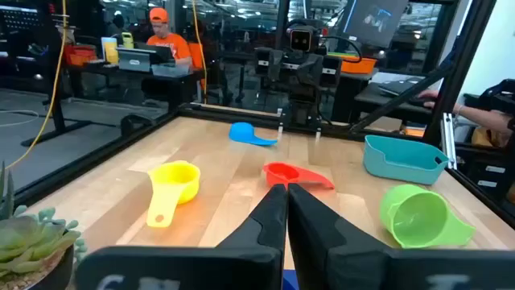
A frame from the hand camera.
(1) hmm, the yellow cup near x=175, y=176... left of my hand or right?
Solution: Left.
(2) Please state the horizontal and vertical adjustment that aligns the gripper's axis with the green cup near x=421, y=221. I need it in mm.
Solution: Right by 214 mm / down by 164 mm.
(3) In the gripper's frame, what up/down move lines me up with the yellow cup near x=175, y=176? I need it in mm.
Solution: Down by 132 mm.
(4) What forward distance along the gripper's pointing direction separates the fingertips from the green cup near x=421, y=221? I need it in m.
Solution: Roughly 0.207 m.
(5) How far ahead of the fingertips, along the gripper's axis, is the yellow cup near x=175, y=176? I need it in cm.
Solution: Roughly 28.3 cm.
